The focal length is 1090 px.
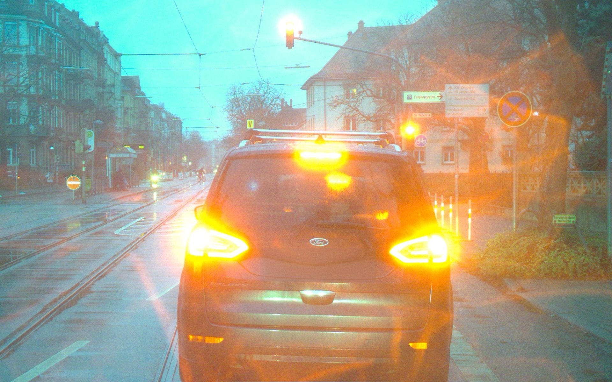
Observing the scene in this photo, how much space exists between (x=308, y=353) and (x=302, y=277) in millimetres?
456

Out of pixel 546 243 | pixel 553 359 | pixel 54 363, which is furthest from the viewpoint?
pixel 546 243

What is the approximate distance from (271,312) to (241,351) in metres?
0.30

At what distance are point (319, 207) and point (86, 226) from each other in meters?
42.9

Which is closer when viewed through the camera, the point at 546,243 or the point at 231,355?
the point at 231,355

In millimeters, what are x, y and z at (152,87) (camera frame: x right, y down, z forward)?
(-6781, -4426, 48867)

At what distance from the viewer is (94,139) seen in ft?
162

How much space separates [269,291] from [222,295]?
0.98 ft

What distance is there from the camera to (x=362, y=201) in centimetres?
668

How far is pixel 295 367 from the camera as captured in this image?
21.8 feet

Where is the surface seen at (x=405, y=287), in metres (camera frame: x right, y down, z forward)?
(0.62, 0.61, 6.69)

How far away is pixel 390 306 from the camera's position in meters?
6.66

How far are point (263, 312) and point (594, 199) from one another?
67.2 ft

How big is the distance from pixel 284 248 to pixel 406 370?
1.06m

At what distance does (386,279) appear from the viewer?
21.9ft

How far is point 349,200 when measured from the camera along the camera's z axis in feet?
21.9

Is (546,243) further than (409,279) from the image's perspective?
Yes

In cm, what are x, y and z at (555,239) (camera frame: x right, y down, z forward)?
(372, 77, 1620)

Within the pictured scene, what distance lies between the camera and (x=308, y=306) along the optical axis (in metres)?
6.67

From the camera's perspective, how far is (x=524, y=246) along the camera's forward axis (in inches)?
642

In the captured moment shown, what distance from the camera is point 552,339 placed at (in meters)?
10.6

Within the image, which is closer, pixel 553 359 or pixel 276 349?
pixel 276 349

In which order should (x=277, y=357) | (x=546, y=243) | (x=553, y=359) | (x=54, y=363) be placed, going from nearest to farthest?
(x=277, y=357) < (x=54, y=363) < (x=553, y=359) < (x=546, y=243)
